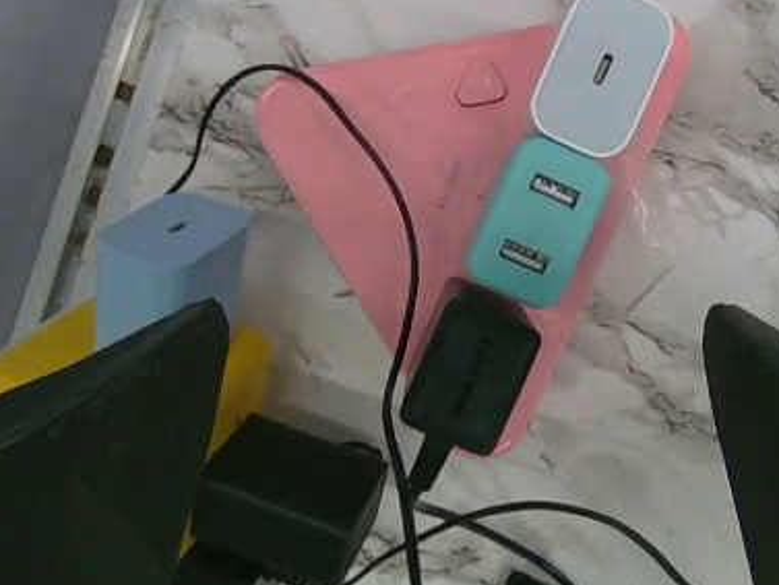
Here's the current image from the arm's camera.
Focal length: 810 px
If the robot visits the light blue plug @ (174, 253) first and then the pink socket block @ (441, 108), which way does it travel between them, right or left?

Right.

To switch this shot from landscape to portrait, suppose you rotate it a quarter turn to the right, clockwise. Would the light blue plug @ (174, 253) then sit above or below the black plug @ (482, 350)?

Above.

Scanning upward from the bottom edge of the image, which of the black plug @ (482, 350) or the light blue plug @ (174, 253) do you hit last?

The light blue plug.

